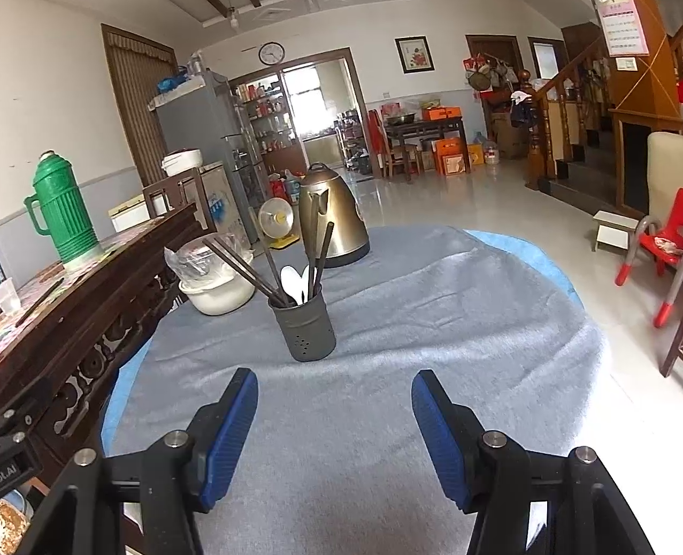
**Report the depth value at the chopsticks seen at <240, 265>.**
19.0 inches

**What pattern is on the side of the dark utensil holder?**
It has small round holes in its side.

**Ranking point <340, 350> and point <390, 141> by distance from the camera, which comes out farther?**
Point <390, 141>

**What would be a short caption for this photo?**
Robot gripper over a cloth-covered table at home

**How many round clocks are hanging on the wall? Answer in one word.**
One

